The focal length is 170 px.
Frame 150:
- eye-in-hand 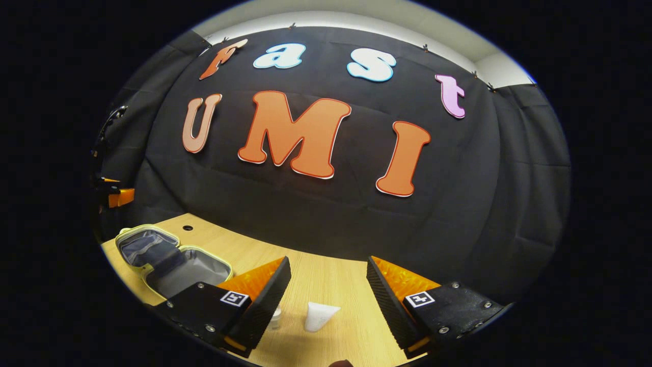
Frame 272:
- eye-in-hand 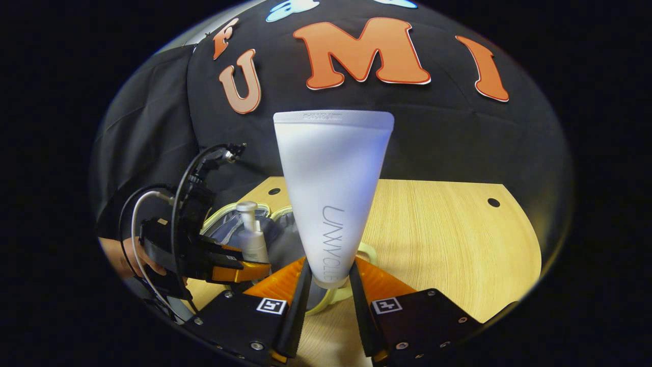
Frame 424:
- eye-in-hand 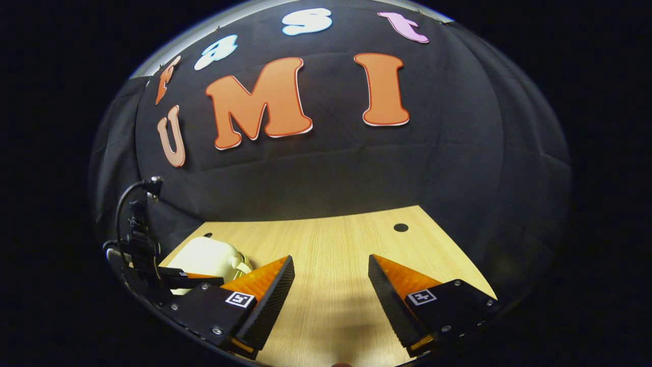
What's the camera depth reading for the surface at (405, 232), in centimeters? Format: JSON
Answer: {"result_cm": 49.3}
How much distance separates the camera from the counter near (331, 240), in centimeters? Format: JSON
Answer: {"result_cm": 51.7}
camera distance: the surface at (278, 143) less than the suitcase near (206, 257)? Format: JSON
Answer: {"result": false}
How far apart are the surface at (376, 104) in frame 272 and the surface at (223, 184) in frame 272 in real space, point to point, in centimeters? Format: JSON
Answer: {"result_cm": 91.8}
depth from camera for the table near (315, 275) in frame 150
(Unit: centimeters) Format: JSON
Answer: {"result_cm": 50.9}
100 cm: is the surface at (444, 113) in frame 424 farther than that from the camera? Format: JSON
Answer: {"result": false}
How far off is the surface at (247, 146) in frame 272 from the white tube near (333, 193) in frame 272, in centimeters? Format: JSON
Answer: {"result_cm": 73.2}
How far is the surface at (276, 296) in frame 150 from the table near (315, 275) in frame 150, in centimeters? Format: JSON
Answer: {"result_cm": 49.3}
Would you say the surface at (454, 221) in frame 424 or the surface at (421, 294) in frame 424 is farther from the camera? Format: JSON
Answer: {"result": "surface at (454, 221) in frame 424"}
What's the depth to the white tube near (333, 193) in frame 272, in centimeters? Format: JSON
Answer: {"result_cm": 6.8}
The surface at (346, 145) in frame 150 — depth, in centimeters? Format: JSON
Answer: {"result_cm": 51.8}
